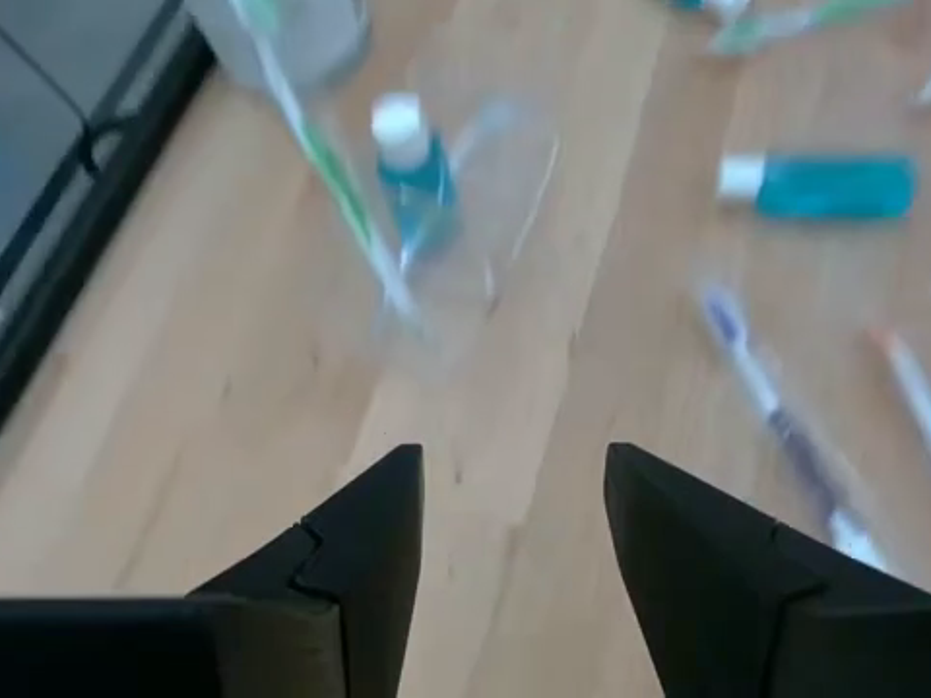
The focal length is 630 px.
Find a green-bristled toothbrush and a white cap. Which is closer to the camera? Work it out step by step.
Green-bristled toothbrush: pixel (765, 28), depth ≈ 36.5 cm
White cap: pixel (398, 119), depth ≈ 27.0 cm
Compare the depths: 27.0 < 36.5
Closer to the camera: white cap
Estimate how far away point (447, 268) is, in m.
0.348
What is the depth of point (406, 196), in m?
0.304
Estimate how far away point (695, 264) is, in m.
0.325
